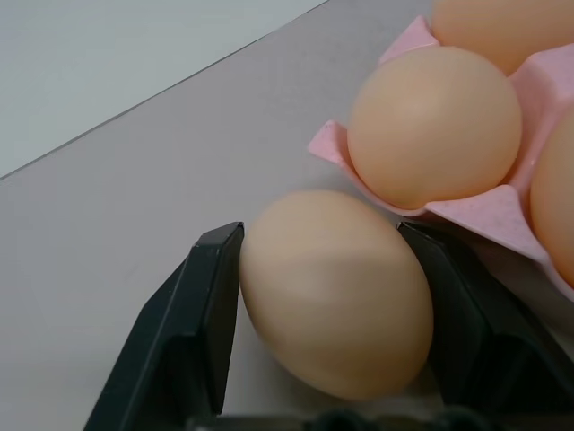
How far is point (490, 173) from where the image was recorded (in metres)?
0.066

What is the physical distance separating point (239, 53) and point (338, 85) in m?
0.056

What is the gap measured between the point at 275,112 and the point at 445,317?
0.309ft

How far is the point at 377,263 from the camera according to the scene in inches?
2.80

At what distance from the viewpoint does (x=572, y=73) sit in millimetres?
70

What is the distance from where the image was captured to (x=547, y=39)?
7.7 cm

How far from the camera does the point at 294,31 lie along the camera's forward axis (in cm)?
16.0

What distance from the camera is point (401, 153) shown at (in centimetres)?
6.7

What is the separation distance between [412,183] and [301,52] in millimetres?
106

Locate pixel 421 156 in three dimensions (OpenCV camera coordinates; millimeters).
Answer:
(25, -11, 66)

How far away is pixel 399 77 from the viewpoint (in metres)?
0.068

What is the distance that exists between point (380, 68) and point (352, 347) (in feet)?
0.190

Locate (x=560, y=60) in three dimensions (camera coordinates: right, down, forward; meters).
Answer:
(0.057, -0.033, 0.072)

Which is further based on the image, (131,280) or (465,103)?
(131,280)

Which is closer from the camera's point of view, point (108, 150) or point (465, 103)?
point (465, 103)

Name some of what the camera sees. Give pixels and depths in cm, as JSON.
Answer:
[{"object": "pink carton", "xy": [484, 211], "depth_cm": 6.4}]

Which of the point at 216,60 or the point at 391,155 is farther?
the point at 216,60

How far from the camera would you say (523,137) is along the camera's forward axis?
7.4 cm
